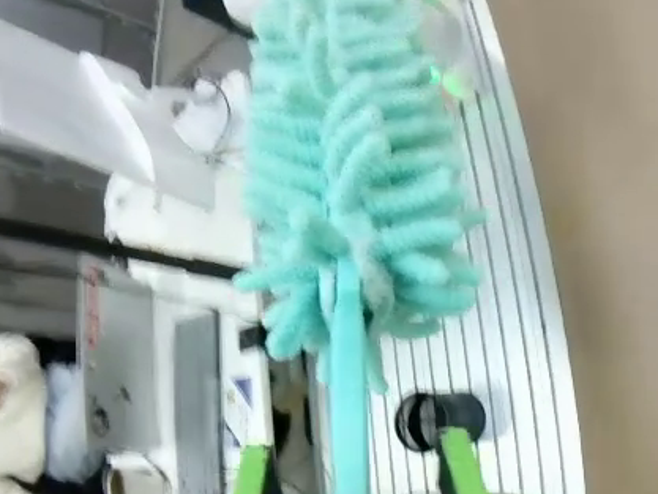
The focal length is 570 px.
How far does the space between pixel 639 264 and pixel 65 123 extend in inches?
29.24

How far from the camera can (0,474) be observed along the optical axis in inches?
52.99

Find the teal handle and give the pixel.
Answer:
(351, 430)

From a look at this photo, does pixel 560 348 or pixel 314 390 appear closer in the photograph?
pixel 560 348

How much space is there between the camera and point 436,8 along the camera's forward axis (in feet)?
2.840

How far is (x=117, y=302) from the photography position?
1.038 meters

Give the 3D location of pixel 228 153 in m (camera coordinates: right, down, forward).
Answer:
(-0.188, -0.175, 1.043)

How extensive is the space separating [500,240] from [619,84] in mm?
290

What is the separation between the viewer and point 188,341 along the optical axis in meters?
1.009

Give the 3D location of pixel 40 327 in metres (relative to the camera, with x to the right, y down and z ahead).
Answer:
(-1.381, 0.360, 2.465)

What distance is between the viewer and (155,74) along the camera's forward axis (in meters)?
3.458

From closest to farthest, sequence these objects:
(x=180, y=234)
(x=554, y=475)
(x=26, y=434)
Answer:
1. (x=554, y=475)
2. (x=180, y=234)
3. (x=26, y=434)

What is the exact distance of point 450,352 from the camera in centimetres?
77.8

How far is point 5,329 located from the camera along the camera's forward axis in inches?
91.44

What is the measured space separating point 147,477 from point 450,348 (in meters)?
0.647

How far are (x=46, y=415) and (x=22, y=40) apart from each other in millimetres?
1052

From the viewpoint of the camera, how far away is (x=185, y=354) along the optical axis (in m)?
1.013

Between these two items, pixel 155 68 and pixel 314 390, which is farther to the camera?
pixel 155 68
